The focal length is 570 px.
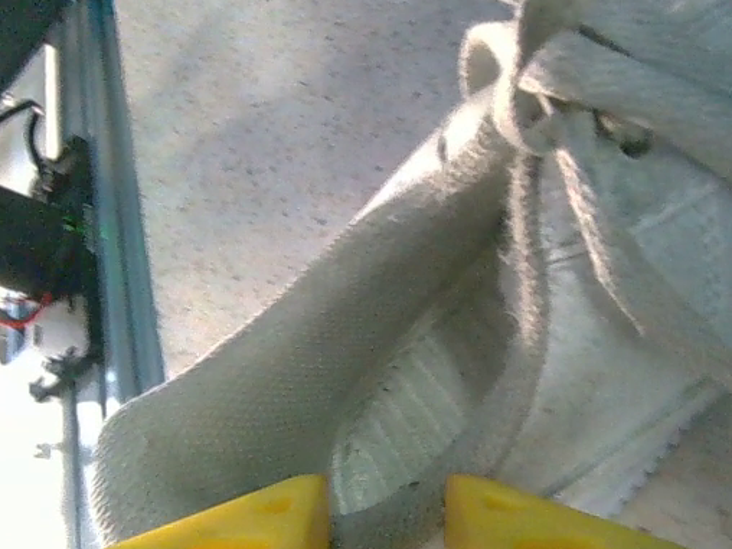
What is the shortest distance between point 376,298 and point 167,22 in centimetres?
39.2

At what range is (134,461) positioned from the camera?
0.347 ft

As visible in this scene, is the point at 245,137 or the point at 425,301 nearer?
the point at 425,301

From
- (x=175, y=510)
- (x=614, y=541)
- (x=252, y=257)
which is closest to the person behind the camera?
(x=614, y=541)

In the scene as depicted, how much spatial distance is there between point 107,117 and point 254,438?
0.396m

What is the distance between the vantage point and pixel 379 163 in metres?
0.248

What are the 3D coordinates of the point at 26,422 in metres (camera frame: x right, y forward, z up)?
(-0.221, 0.365, -0.097)

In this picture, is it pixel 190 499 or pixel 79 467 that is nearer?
pixel 190 499

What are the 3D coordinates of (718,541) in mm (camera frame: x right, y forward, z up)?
(89, 136, -67)

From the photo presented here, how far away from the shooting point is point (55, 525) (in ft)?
1.022

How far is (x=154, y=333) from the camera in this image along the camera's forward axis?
1.019 feet

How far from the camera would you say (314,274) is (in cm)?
11.3

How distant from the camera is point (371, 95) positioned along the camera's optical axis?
0.265m

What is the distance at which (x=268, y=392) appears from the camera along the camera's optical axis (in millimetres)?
115

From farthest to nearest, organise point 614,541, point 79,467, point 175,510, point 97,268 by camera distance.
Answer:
point 97,268 > point 79,467 > point 175,510 > point 614,541

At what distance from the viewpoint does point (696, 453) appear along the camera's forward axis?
0.475 feet

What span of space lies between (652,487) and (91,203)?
38.4cm

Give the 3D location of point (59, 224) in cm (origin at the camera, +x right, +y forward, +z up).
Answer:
(-19.8, 36.7, 3.2)

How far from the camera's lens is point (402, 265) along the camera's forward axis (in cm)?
11.1

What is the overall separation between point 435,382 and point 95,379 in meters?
0.275

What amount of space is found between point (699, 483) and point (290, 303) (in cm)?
11.7

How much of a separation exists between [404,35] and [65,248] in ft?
0.820

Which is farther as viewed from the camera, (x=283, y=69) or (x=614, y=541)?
(x=283, y=69)
